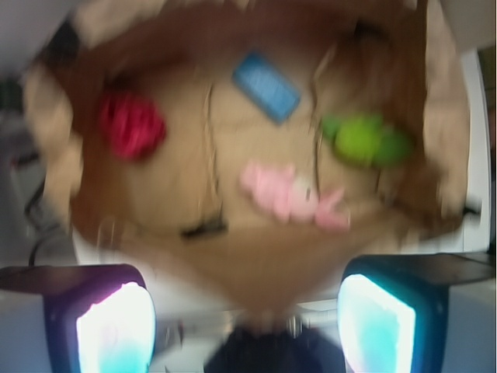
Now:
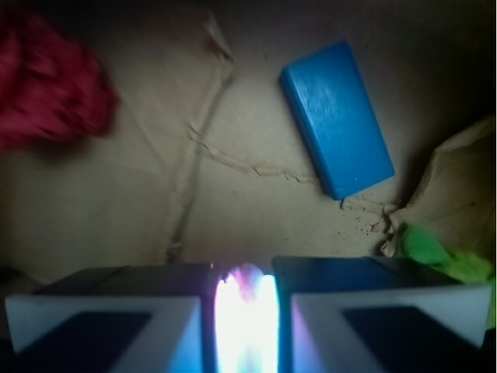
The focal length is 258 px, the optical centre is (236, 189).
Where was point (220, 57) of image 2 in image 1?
[204, 77]
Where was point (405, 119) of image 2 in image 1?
[299, 69]
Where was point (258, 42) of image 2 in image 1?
[217, 66]
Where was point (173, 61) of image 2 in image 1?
[183, 92]
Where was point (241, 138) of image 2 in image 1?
[227, 113]
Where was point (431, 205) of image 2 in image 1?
[330, 104]
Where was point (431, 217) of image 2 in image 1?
[333, 110]
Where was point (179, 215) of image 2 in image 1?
[213, 160]
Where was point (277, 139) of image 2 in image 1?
[243, 106]
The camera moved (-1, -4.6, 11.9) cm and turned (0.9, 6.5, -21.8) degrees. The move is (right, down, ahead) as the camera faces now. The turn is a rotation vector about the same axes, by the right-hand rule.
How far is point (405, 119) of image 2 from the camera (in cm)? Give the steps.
Match in image 1: (299, 69)
Lens distortion: too large to triangulate
Depth by eye ~ 11.0 cm
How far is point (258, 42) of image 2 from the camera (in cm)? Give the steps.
Match in image 1: (217, 66)
Lens distortion: small
With the camera's turn undone = (217, 66) rotated by (-0.9, -6.5, 21.8) degrees = (235, 67)
Parallax in y = 67 - 42 = 25 px
Pixels from centre = 67 - 189 = -122 px
Depth = (focal length * move down - pixels from centre * move ahead) / parallax = (258 * (-4.6) - (-122) * 11.9) / 25 = (-1186.8 - (-1451.8)) / 25 = 265 / 25 = 10.6 cm
